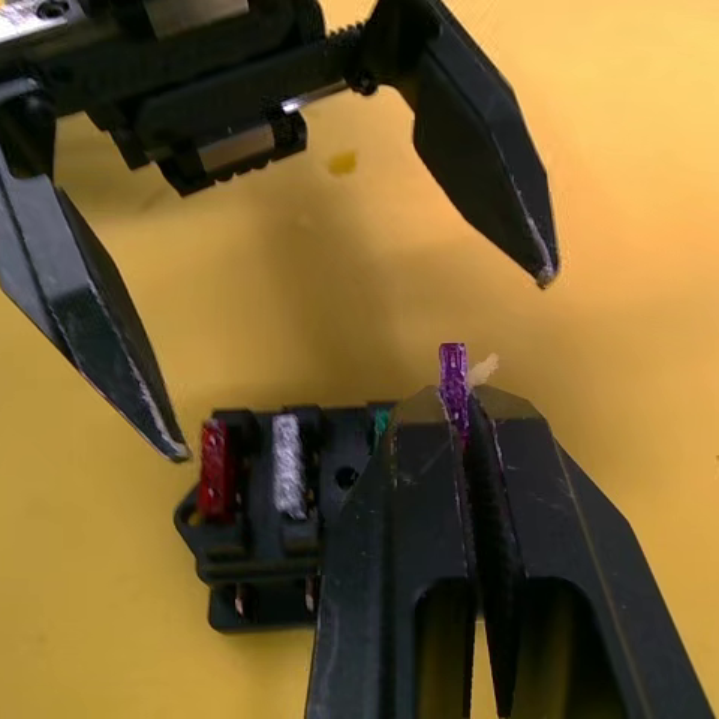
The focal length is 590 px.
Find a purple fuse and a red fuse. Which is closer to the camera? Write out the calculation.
Purple fuse: at (454, 366), depth ≈ 9.9 cm
Red fuse: at (217, 472), depth ≈ 12.8 cm
Compare the depths: 9.9 < 12.8
Answer: purple fuse
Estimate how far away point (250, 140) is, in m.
0.14
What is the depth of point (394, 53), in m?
0.14
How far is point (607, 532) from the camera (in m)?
0.07
